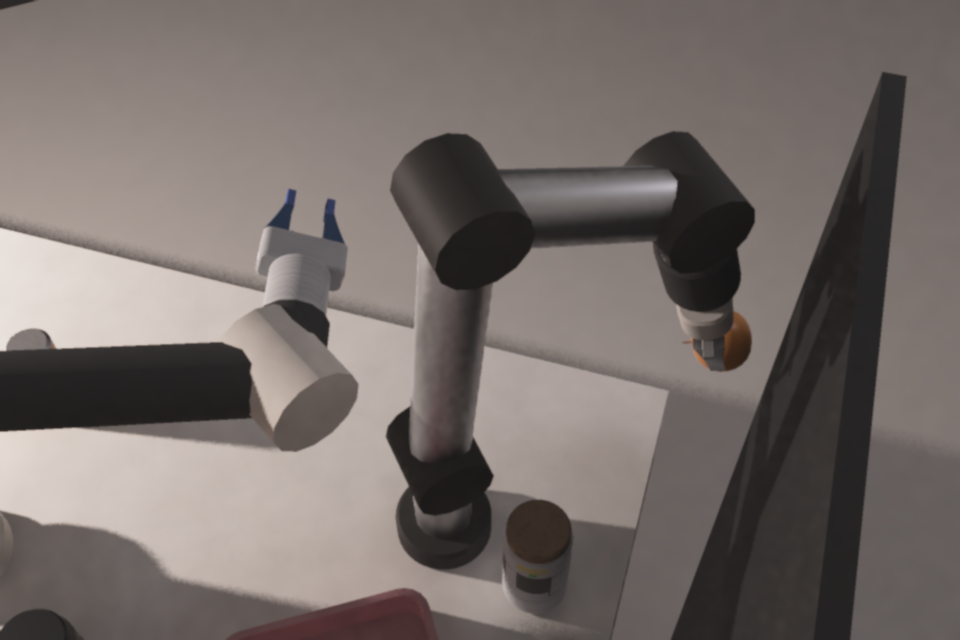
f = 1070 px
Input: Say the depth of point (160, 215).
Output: 2.71 m.
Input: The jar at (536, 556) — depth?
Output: 1.05 m.
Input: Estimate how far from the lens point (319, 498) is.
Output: 1.24 m.
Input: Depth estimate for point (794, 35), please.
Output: 3.12 m.
